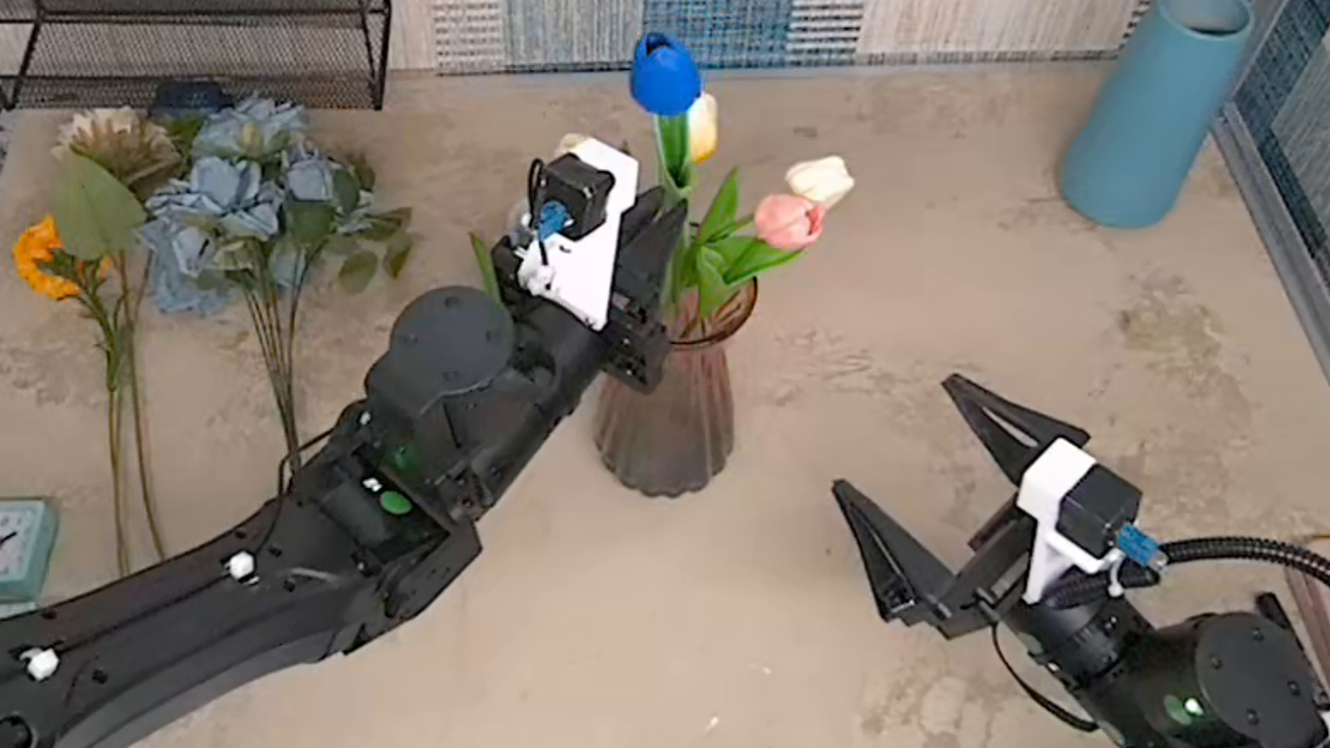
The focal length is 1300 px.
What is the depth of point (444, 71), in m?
1.268
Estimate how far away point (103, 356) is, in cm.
100.6
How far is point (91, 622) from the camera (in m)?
0.498
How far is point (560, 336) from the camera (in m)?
0.668
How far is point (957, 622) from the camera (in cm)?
67.4
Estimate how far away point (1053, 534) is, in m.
0.635
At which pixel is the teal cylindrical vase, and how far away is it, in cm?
(1147, 142), 105.8 cm
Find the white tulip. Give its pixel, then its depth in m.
(820, 178), 0.839 m
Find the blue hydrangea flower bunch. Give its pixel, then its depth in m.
(250, 204), 1.005 m
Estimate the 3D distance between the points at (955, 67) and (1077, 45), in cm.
11.8
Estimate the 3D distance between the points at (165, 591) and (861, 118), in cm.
85.6
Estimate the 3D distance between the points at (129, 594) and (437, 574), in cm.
15.0
